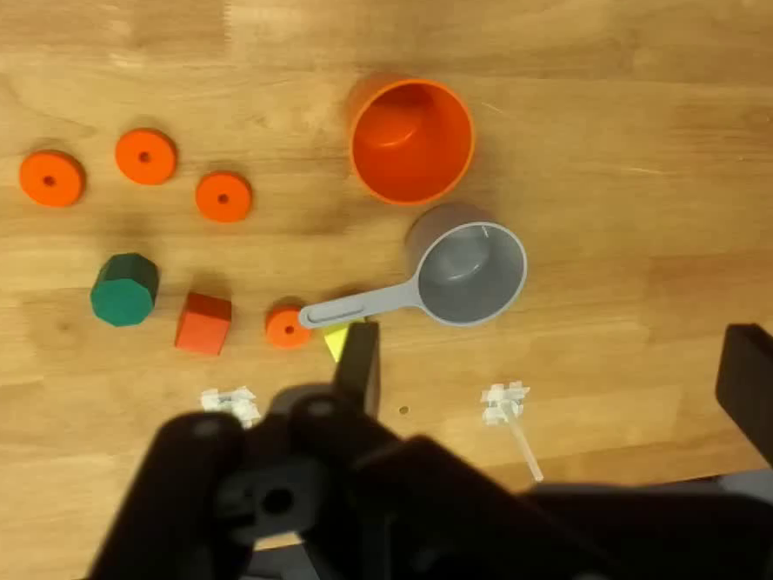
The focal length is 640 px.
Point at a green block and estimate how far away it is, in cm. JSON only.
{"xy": [123, 294], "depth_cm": 42.2}
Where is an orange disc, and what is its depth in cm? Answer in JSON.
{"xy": [145, 148], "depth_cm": 41.2}
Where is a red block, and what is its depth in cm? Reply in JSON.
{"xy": [207, 311], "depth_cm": 46.1}
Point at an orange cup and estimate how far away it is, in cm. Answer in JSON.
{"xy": [412, 137], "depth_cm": 46.1}
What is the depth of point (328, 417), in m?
0.112
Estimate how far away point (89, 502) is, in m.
0.537
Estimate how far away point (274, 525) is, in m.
0.114
